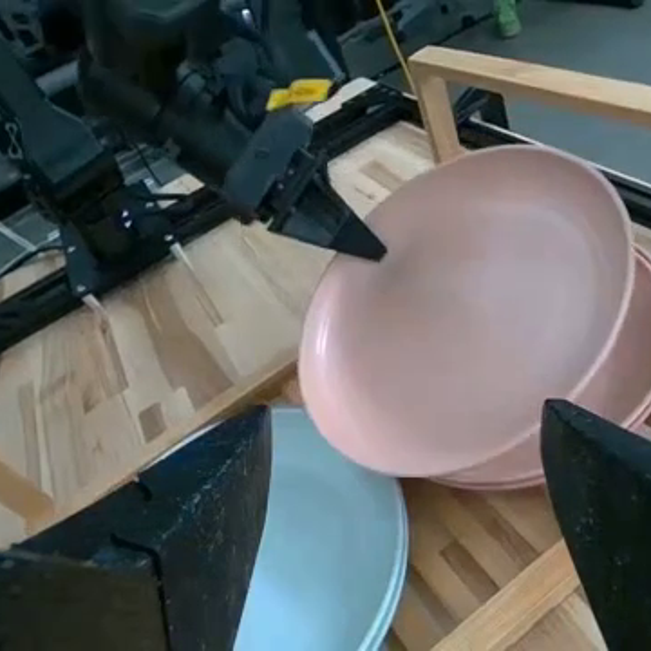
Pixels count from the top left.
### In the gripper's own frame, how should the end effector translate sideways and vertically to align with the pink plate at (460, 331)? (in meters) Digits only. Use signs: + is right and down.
0.051, 0.066

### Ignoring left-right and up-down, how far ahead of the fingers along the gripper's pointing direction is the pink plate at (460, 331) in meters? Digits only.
0.221

